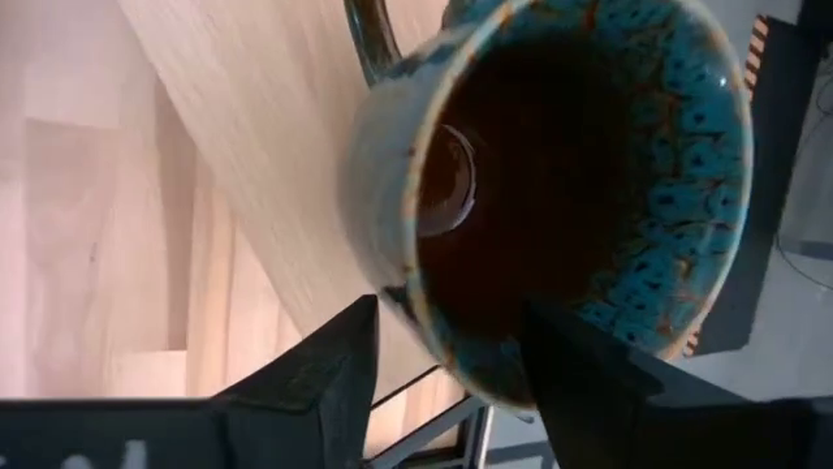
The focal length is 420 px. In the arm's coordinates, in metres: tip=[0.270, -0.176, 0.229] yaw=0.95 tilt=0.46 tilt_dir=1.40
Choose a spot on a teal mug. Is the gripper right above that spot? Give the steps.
Teal mug: pixel (646, 300)
Spot straight below the gripper: (353, 246)
Error right in the image ≈ 0.041 m
Error up in the image ≈ 0.004 m
Image right, in the arm's axes = (cos(yaw), sin(yaw)) = (cos(0.95), sin(0.95)) = (0.582, 0.813)
Image up, in the arm's axes = (-sin(yaw), cos(yaw)) = (-0.813, 0.582)
Move = error right × image right + error up × image up = 0.041 × (0.582, 0.813) + 0.004 × (-0.813, 0.582) = (0.021, 0.036) m
New position = tip + move = (0.270, -0.176) + (0.021, 0.036) = (0.291, -0.140) m
Length of the move = √(0.021² + 0.036²) = 0.042 m
Lined up (within 0.02 m)? 0.042 ≥ 0.02, so no
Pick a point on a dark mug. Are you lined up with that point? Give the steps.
Dark mug: pixel (544, 175)
Spot straight below the gripper: (353, 246)
Error right in the image ≈ 0.044 m
Error up in the image ≈ 0.034 m
Image right, in the arm's axes = (cos(yaw), sin(yaw)) = (cos(0.95), sin(0.95)) = (0.582, 0.813)
Image up, in the arm's axes = (-sin(yaw), cos(yaw)) = (-0.813, 0.582)
Move = error right × image right + error up × image up = 0.044 × (0.582, 0.813) + 0.034 × (-0.813, 0.582) = (-0.002, 0.056) m
New position = tip + move = (0.270, -0.176) + (-0.002, 0.056) = (0.268, -0.120) m
Length of the move = √((-0.002)² + 0.056²) = 0.056 m
Lined up (within 0.02 m)? 0.056 ≥ 0.02, so no
